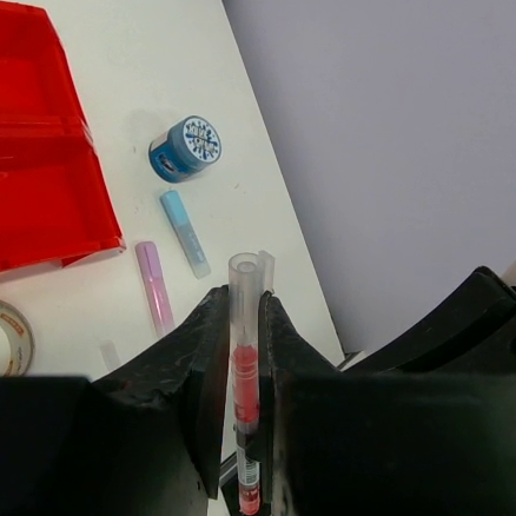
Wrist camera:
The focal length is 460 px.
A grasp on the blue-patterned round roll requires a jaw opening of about 62 mm.
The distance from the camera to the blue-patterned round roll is 552 mm.
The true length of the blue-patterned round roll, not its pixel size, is 93 mm.
